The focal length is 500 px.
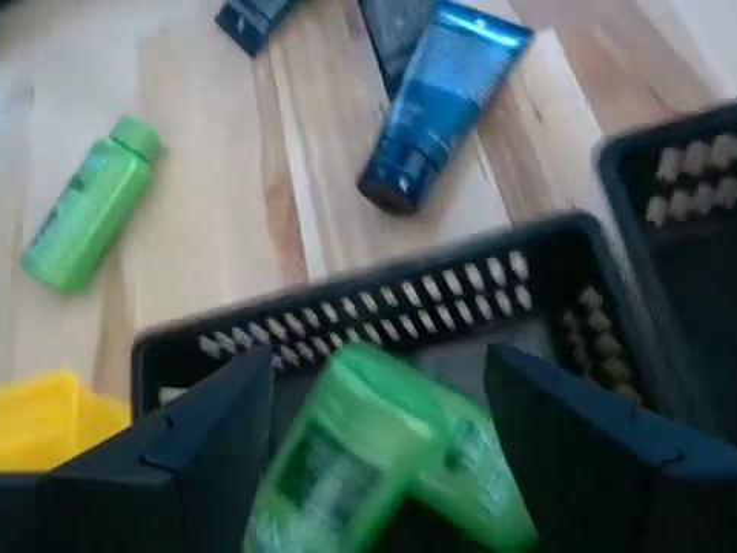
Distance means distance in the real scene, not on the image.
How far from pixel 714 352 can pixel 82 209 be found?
272 millimetres

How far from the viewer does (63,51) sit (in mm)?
326

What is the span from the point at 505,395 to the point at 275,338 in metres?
0.099

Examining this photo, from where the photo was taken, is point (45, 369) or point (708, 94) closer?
point (708, 94)

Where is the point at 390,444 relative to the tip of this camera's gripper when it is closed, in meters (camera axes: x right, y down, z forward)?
(0.002, 0.028, 0.030)

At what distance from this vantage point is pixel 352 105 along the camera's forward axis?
24.0cm

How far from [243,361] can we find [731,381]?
0.509 feet

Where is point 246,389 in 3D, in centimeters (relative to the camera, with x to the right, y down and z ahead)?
(-2.1, 1.9, 8.2)

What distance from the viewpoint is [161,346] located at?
17.0 cm

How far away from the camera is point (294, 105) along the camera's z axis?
0.822 ft

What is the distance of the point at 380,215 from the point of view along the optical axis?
217 mm

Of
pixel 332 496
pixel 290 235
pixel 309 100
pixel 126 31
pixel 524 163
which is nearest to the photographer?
pixel 332 496

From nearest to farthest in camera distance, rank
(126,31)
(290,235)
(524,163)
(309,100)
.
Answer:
(524,163) → (290,235) → (309,100) → (126,31)

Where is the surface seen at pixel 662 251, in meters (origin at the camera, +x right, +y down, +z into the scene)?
(0.102, -0.009, 0.178)

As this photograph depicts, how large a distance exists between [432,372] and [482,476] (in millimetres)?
45

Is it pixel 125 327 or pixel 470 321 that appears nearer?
pixel 470 321

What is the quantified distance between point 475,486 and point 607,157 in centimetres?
10.2

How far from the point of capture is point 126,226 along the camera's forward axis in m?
0.259

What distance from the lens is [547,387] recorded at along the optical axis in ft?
0.273

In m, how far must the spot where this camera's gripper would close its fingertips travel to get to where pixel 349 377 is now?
0.041

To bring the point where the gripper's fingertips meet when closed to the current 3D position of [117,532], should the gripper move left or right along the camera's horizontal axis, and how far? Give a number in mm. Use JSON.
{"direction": "left", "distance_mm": 27}

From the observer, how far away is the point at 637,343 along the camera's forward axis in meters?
0.125

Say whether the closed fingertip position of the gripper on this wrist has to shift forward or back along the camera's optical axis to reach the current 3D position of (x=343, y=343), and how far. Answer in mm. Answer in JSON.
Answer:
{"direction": "forward", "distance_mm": 73}

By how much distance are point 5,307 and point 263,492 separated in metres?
0.214

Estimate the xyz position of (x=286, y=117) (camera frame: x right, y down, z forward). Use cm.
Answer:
(-4.2, -8.0, 25.0)

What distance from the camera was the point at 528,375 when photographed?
0.291 ft

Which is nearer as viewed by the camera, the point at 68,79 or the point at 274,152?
the point at 274,152
